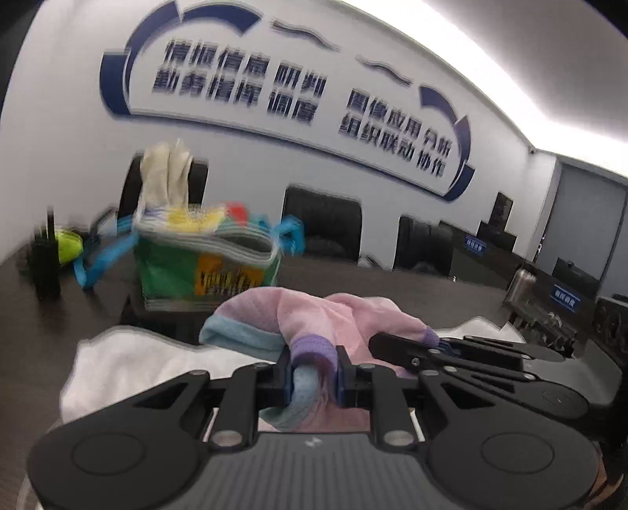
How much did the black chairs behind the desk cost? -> Can't tell from the photo.
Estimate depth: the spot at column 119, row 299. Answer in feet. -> 1.5 ft
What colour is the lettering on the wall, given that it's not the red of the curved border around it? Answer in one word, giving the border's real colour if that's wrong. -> Blue
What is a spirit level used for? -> Checking if a surface is level
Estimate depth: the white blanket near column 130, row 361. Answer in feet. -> 1.0 ft
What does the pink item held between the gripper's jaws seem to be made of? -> It seems to be made of soft fabric.
